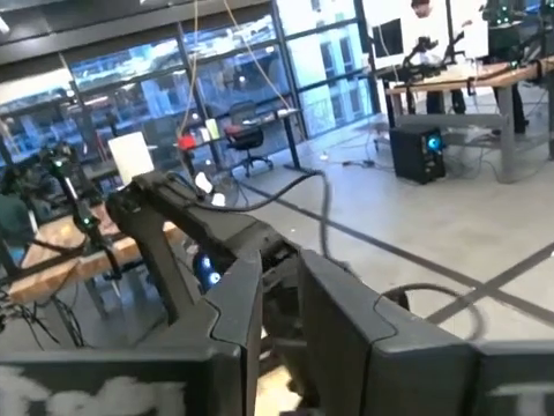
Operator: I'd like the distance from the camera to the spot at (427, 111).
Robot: about 385.9cm
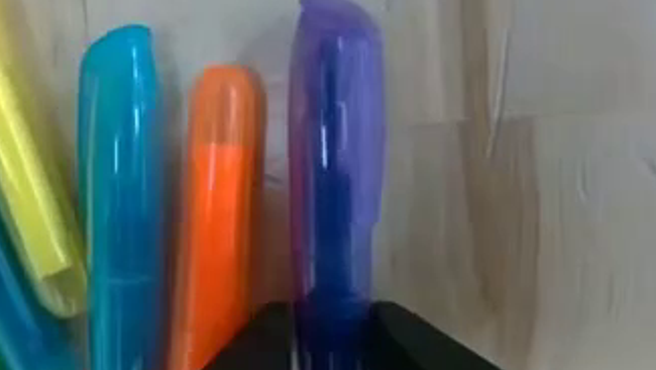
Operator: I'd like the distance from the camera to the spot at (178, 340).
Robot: about 9.8cm
